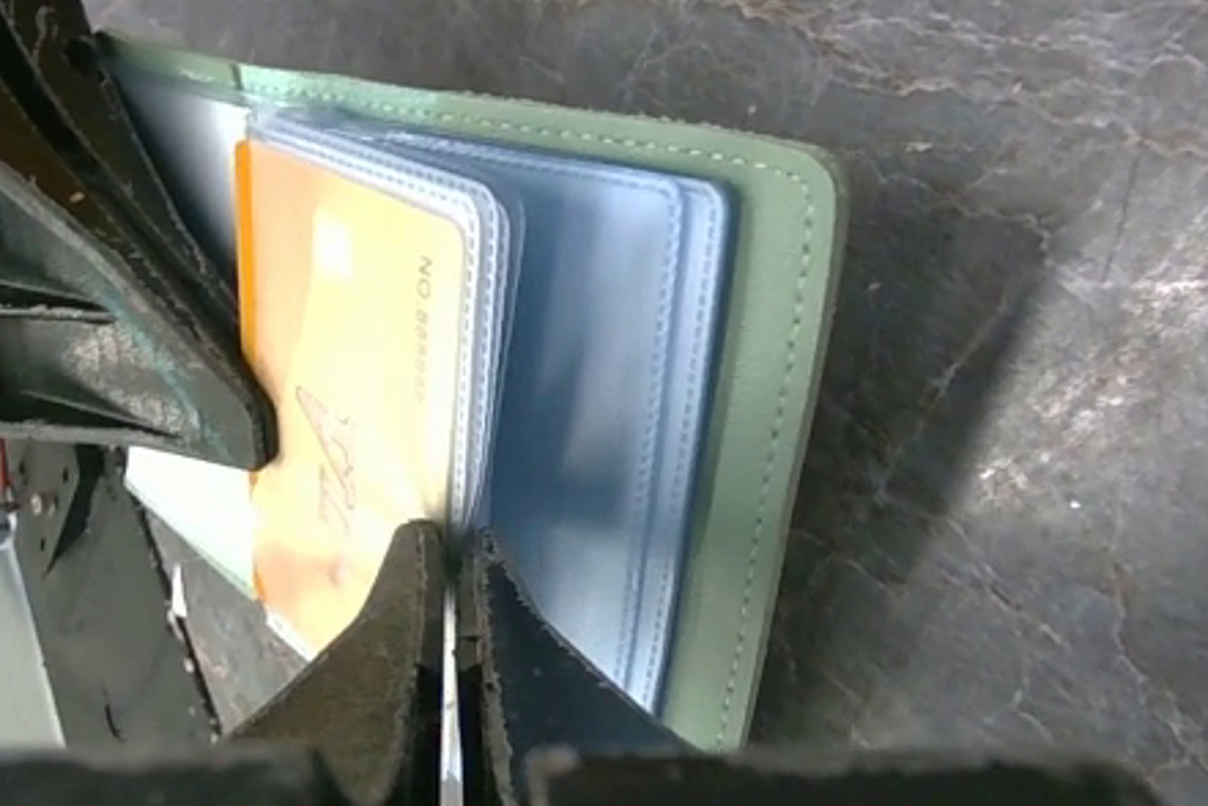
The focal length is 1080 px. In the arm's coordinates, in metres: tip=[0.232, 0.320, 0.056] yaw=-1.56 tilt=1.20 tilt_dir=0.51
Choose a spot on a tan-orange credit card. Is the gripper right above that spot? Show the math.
Tan-orange credit card: pixel (351, 275)
Spot straight below the gripper: (668, 539)
Gap right in the image ~ -0.005 m
Gap up in the image ~ 0.038 m
Image right, in the arm's axes = (cos(yaw), sin(yaw)) = (cos(-1.56), sin(-1.56)) = (0.011, -1.000)
Image up, in the arm's axes = (-sin(yaw), cos(yaw)) = (1.000, 0.011)
Move = gap right * image right + gap up * image up = -0.005 * (0.011, -1.000) + 0.038 * (1.000, 0.011) = (0.038, 0.005) m
Target = tip + move = (0.232, 0.320) + (0.038, 0.005) = (0.270, 0.325) m
Length of the move = sqrt(0.038**2 + 0.005**2) = 0.038 m
Lined up (within 0.02 m)? 0.038 >= 0.02, so no
